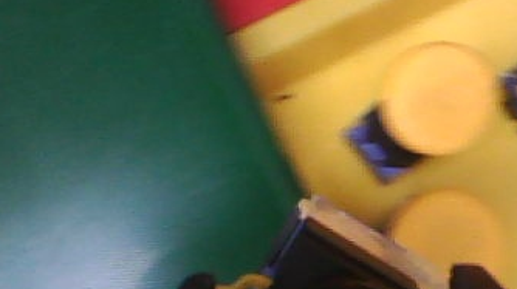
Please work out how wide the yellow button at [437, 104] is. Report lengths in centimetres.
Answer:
~3.8 cm.
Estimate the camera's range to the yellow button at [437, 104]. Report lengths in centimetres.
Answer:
~24.4 cm.
